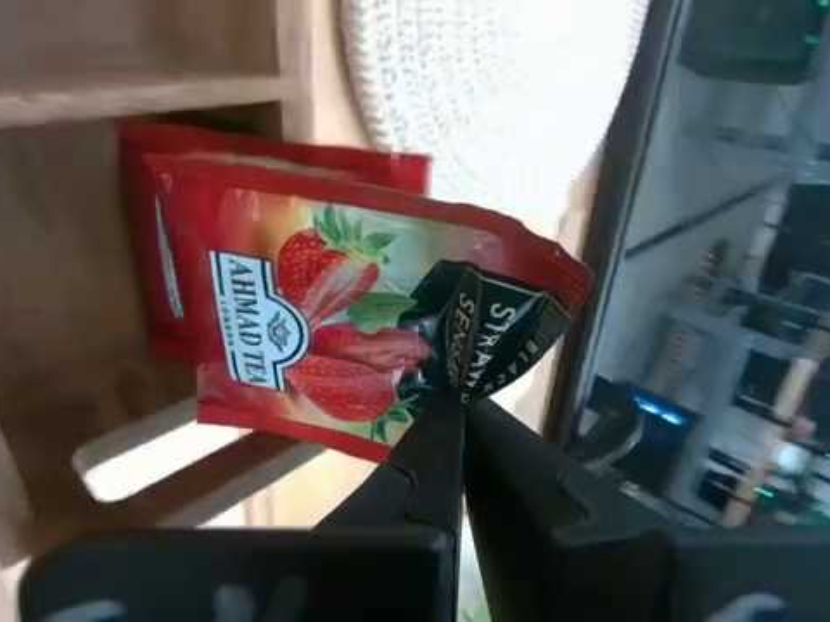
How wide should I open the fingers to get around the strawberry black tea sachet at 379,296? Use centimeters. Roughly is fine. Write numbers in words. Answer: seven centimetres
